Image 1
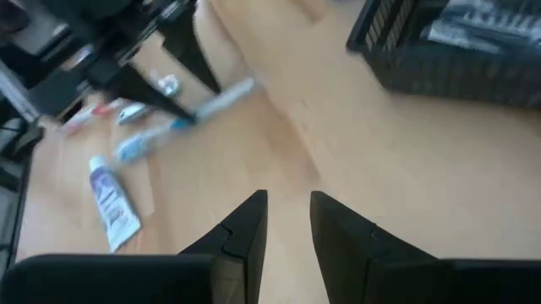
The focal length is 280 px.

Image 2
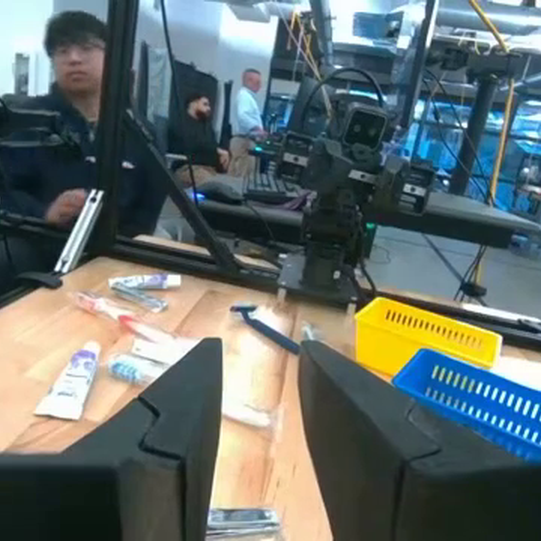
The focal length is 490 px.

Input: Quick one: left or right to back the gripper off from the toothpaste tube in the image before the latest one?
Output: Right
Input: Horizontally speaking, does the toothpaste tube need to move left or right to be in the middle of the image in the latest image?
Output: Right
